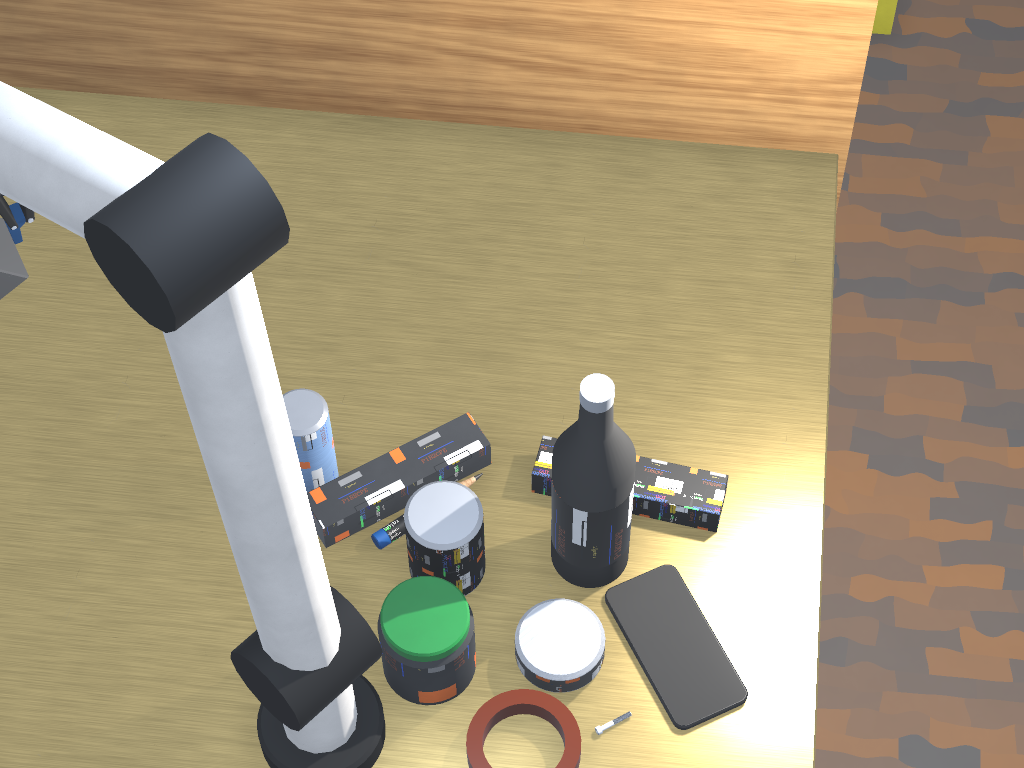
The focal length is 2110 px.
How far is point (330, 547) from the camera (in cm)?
207.4
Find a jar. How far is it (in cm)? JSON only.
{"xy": [427, 640], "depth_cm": 190.1}
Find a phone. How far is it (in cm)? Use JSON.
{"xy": [676, 647], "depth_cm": 200.3}
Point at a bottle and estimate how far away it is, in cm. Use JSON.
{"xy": [592, 491], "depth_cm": 189.0}
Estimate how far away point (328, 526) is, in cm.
204.1
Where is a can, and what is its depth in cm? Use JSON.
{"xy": [559, 645], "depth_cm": 197.6}
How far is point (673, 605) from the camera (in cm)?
202.7
